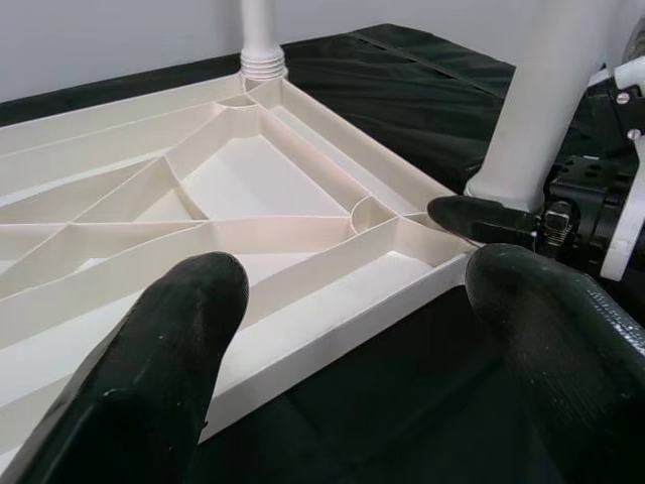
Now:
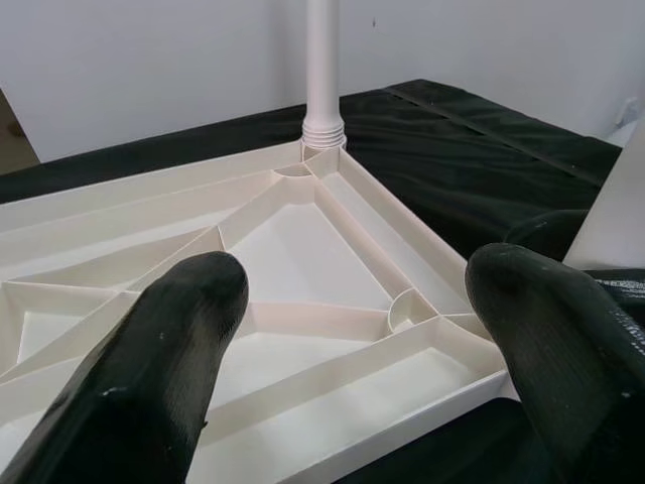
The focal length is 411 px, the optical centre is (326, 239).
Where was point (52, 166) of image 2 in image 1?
out of view
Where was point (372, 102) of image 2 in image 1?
[334, 47]
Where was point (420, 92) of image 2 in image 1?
[387, 36]
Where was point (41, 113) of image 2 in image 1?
out of view
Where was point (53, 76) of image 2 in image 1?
out of view
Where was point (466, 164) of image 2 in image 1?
[425, 106]
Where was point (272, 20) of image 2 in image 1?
out of view
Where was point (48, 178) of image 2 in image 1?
out of view
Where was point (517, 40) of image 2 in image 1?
out of view
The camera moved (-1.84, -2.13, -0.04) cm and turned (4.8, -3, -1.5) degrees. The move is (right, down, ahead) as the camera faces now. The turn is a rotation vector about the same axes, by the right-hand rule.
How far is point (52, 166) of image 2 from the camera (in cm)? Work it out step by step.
In image 1: out of view, so can't triangulate
Depth ≈ 43.5 cm
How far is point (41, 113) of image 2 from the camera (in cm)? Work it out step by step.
In image 1: out of view, so can't triangulate
Depth ≈ 41.8 cm
